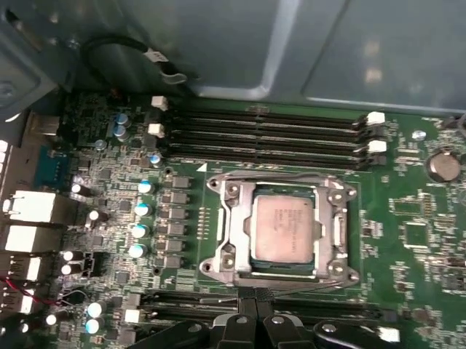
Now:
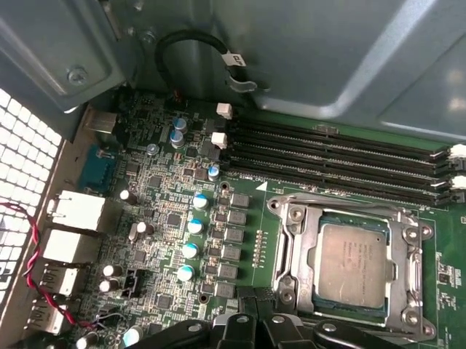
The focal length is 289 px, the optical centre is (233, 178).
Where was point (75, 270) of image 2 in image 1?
[38, 259]
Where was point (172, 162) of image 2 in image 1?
[119, 154]
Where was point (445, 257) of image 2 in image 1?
[368, 214]
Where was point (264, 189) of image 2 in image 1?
[204, 170]
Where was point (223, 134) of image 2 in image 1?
[158, 125]
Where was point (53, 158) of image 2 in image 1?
[2, 163]
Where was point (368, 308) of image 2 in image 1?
[299, 264]
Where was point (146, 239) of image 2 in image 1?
[102, 225]
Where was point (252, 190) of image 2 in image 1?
[193, 172]
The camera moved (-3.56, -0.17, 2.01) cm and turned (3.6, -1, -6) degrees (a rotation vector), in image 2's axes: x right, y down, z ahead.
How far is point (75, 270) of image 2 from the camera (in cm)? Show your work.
Match in image 1: (38, 259)
Lens distortion: small
With the camera's turn undone = (38, 259) rotated by (-3.6, 1, 6) degrees = (34, 257)
Disparity in x = 34 − 75 = -41 px
Pixels from centre = 34 − 233 = -199 px
Depth = (focal length × move right − pixels from centre × move ahead) / disparity = (289 × (-3.56) − (-199) × 2.01) / (-41) = (-1028.84 − (-399.99)) / (-41) = -628.85 / (-41) = 15.3 cm
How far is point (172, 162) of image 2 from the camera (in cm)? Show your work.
Match in image 1: (119, 154)
Lens distortion: small
With the camera's turn undone = (119, 154) rotated by (-3.6, 1, 6) degrees = (127, 161)
Disparity in x = 127 − 172 = -45 px
Pixels from centre = 127 − 233 = -106 px
Depth = (focal length × move right − pixels from centre × move ahead) / disparity = (289 × (-3.56) − (-106) × 2.01) / (-45) = (-1028.84 − (-213.06)) / (-45) = -815.78 / (-45) = 18.1 cm
